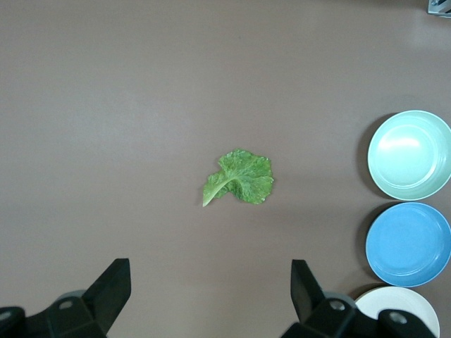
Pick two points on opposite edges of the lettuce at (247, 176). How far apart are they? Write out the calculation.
Real span ≈ 14.4 cm
Edge pixels: (208, 178), (272, 175)
Span in the image = √((272 − 208)² + (178 − 175)²) = 64 px
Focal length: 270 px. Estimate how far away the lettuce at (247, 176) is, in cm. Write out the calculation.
Depth = focal length × real span ÷ span in the image = 270 × 14.4 ÷ 64 = 60.8 cm
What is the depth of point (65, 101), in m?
0.597
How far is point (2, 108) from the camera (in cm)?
59.7
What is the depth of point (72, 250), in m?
0.625
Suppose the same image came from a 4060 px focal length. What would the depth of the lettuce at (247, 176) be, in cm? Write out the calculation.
Depth = focal length × real span ÷ span in the image = 4060 × 14.4 ÷ 64 = 913.5 cm
